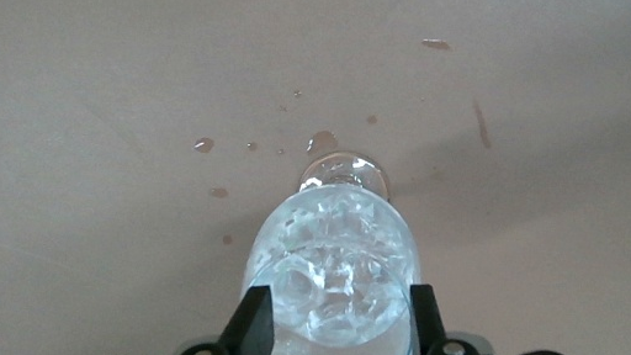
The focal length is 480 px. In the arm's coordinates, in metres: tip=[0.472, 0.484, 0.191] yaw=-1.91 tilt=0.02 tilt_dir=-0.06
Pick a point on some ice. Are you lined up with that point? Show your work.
Ice: pixel (333, 287)
Where the gripper would land: (341, 298)
Error right in the image ≈ -0.003 m
Error up in the image ≈ 0.003 m
Image right, in the arm's axes = (cos(yaw), sin(yaw)) = (cos(-1.91), sin(-1.91)) = (-0.333, -0.943)
Image up, in the arm's axes = (-sin(yaw), cos(yaw)) = (0.943, -0.333)
Move = error right × image right + error up × image up = -0.003 × (-0.333, -0.943) + 0.003 × (0.943, -0.333) = (0.004, 0.002) m
Goal = tip + move = (0.472, 0.484) + (0.004, 0.002) = (0.476, 0.486) m
Length of the move = √(0.004² + 0.002²) = 0.004 m
Lined up (within 0.02 m)? 0.004 < 0.02, so yes
